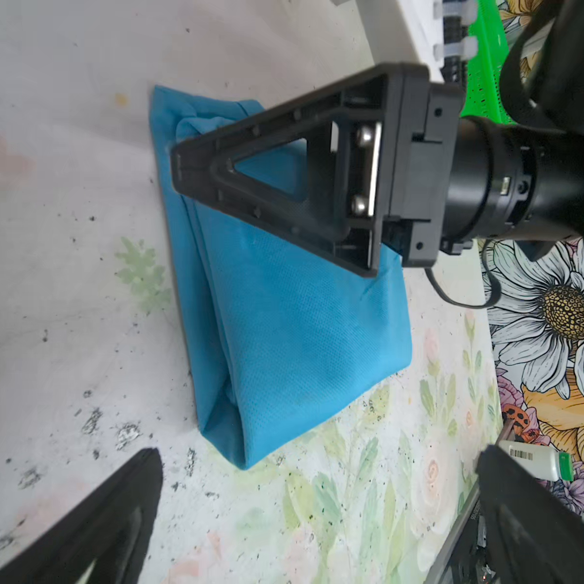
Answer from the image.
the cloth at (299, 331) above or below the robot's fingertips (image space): above
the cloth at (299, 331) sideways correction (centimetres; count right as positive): -1.0
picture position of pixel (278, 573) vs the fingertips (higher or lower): lower
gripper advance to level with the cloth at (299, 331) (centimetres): 9.1
